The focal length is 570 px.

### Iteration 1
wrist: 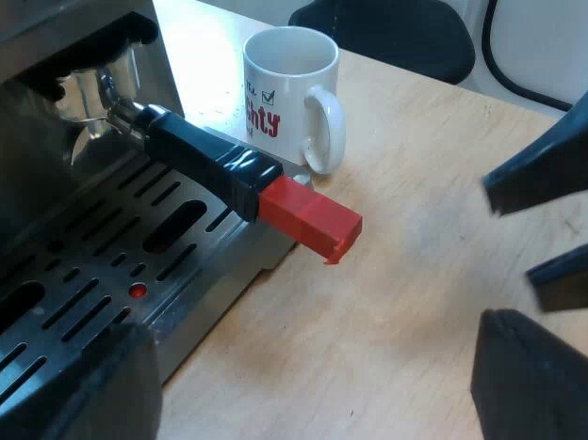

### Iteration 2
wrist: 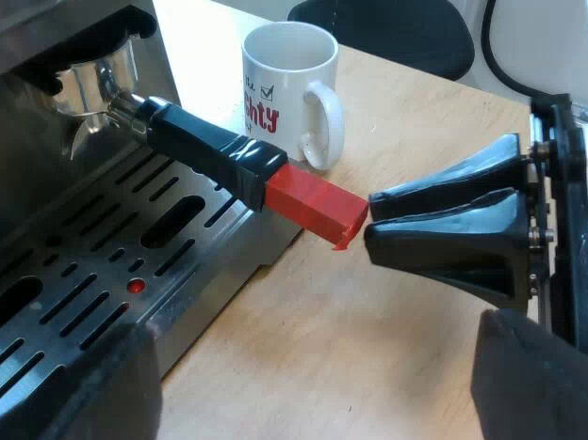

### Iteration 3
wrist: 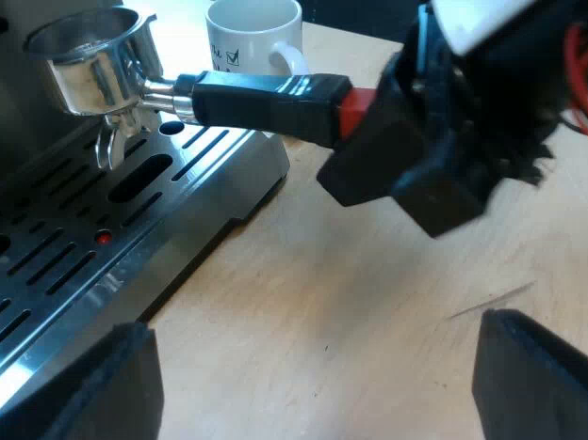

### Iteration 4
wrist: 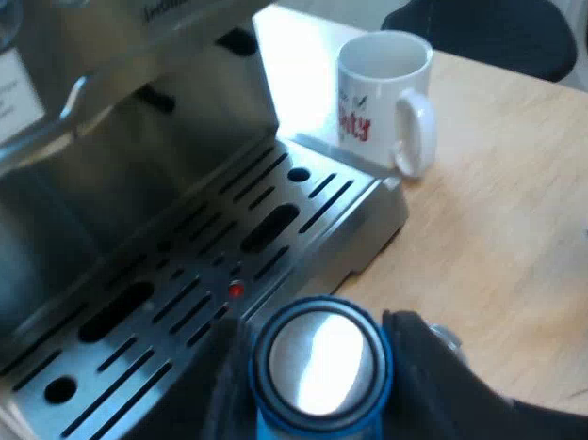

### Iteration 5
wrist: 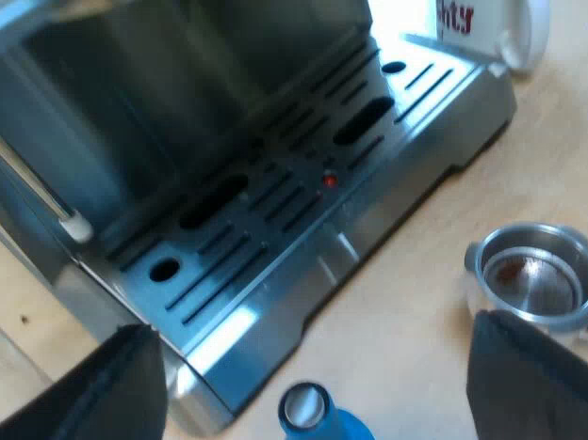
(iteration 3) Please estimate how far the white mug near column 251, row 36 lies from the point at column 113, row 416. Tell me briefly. approx 40.5 cm
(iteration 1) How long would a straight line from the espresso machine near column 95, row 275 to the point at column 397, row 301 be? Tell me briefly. Approximately 21.0 cm.
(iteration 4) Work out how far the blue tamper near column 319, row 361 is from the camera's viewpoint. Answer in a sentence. The camera is 9.9 cm from the blue tamper near column 319, row 361.
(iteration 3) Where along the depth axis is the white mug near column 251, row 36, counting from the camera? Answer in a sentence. Its depth is about 45.8 cm.
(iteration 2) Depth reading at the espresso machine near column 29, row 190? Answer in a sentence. I'd say 36.7 cm.
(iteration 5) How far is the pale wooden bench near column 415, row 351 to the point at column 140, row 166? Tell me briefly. Close to 20.6 cm.
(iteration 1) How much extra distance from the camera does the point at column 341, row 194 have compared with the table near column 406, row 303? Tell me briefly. Roughly 8.2 cm.
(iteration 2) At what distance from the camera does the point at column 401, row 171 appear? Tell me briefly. Around 51.7 cm.
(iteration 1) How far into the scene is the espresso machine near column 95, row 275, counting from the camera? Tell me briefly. Maybe 35.5 cm.
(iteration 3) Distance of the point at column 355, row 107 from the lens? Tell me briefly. 23.8 cm, roughly.
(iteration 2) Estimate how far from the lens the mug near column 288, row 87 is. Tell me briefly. Depth: 45.9 cm.
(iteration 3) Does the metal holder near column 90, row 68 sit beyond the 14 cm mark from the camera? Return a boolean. true
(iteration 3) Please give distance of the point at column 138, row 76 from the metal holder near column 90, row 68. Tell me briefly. Approximately 2.2 cm.
